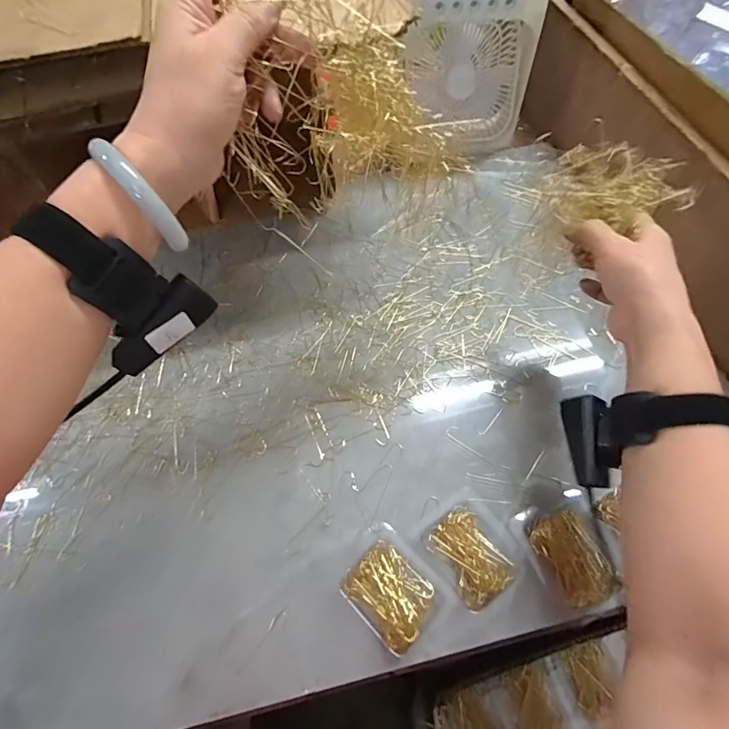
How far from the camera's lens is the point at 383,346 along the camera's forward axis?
20.07 inches

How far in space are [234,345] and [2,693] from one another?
360mm

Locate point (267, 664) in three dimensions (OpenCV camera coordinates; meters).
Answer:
(-0.079, 0.244, 0.360)

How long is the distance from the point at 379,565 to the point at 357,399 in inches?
6.61

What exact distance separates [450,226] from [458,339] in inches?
7.38

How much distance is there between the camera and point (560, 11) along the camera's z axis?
0.60 m

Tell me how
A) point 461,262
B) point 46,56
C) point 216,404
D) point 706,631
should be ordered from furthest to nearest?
point 461,262 → point 216,404 → point 46,56 → point 706,631

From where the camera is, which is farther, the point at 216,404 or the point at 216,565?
the point at 216,404

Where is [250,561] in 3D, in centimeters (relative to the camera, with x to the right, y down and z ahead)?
(-10.3, 17.7, 39.8)

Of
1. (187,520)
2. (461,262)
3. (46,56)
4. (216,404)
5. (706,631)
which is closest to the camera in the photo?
(706,631)

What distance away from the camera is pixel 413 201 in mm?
637

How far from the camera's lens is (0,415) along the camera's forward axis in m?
0.20

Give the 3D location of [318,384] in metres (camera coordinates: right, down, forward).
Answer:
(-0.051, 0.022, 0.488)

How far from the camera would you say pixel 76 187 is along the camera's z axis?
22.4 cm

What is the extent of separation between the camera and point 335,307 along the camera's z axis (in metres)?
0.54

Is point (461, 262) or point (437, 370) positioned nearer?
point (437, 370)

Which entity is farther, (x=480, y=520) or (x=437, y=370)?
(x=437, y=370)

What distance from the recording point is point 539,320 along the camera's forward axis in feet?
1.71

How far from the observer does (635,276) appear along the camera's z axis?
318mm

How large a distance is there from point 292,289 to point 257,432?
19.5cm

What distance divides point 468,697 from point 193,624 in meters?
0.35

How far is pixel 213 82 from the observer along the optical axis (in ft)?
0.77

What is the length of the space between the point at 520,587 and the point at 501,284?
341 millimetres
